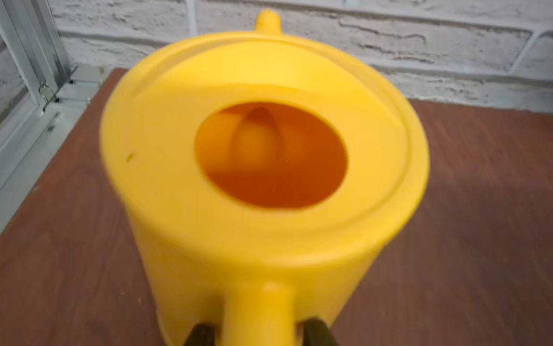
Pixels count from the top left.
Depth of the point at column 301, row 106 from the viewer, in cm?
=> Approximately 10.5 centimeters
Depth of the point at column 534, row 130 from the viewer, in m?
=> Approximately 0.323 meters
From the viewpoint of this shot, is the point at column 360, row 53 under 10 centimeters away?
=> No
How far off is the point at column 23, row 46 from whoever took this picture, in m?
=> Approximately 0.280 meters
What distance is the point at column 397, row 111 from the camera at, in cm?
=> Approximately 10.3 centimeters
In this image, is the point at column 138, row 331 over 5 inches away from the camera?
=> Yes
